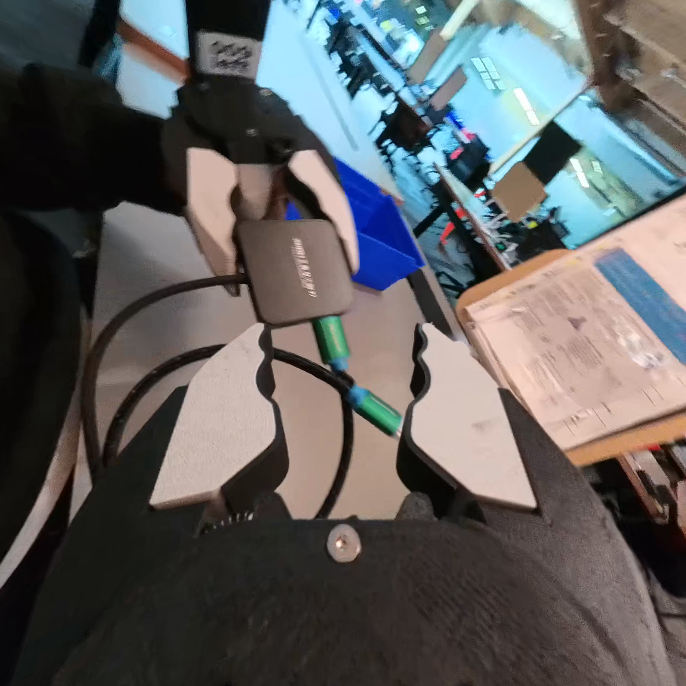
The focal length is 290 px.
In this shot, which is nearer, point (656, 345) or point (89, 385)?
point (89, 385)

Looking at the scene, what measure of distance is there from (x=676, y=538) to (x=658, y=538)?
114 millimetres

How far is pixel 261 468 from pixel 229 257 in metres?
0.126

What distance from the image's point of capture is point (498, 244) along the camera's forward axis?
6.048ft

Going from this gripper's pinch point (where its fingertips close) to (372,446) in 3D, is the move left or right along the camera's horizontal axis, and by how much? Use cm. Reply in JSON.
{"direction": "right", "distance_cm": 3.9}

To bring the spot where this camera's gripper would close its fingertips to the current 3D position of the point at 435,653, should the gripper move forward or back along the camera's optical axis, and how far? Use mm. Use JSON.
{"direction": "back", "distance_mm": 106}

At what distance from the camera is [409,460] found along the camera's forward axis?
7.2 centimetres

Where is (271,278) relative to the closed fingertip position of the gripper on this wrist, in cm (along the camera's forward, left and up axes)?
(1.3, 3.9, 2.7)

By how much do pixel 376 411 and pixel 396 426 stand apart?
1.4 centimetres

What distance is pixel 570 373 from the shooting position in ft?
1.572

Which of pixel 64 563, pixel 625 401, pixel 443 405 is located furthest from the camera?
pixel 625 401

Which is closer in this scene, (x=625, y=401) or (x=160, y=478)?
(x=160, y=478)

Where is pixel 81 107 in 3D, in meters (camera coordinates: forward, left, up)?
(0.218, 0.198, 0.178)

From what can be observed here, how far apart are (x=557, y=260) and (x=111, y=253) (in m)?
0.668

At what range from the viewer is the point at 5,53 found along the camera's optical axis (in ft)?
3.849

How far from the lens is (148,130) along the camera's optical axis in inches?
8.96

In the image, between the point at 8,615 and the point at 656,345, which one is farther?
the point at 656,345

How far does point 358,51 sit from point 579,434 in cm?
416.1

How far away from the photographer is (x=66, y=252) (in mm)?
265

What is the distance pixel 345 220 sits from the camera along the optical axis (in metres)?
0.191

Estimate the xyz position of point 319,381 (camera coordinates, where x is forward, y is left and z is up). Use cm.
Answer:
(37.7, 3.1, -5.1)

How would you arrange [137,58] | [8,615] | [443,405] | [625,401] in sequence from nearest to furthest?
[443,405] < [8,615] < [625,401] < [137,58]

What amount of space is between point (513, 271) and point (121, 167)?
23.40 inches

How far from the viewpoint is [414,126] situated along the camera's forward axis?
3.170m

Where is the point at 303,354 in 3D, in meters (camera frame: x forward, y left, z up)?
(0.383, 0.053, -0.015)

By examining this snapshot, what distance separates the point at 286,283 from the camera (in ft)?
0.524

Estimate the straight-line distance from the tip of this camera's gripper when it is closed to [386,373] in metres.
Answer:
0.345
